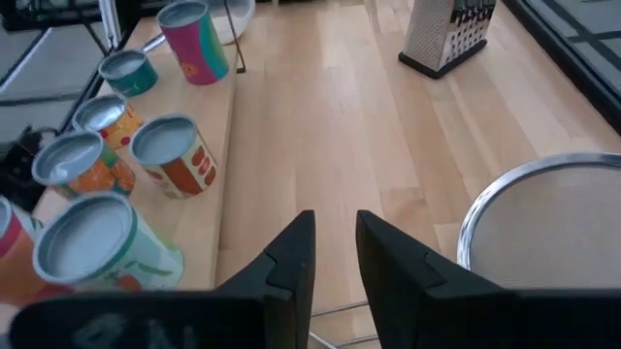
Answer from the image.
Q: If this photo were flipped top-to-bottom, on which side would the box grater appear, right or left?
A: right
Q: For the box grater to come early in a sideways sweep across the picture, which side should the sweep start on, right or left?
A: right
